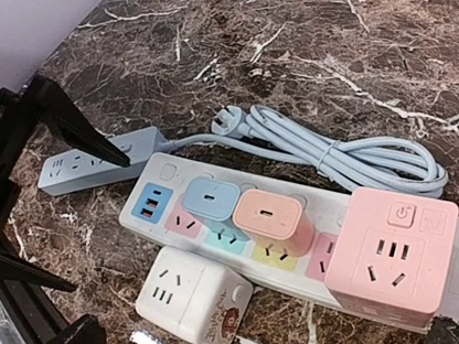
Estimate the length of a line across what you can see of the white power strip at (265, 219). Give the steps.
Real size: about 7.8 cm
Endpoints: (247, 278), (278, 180)
Size in the image = sqrt((278 - 247)^2 + (278 - 180)^2) = 103 px
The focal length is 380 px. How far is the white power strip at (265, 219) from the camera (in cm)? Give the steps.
Distance = focal length * real size / size in the image = 380 * 7.8 / 103 = 28.8 cm
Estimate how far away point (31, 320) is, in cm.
32.3
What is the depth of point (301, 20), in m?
0.44
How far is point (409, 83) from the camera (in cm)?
33.5
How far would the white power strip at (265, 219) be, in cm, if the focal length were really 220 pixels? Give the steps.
Distance = focal length * real size / size in the image = 220 * 7.8 / 103 = 16.7 cm
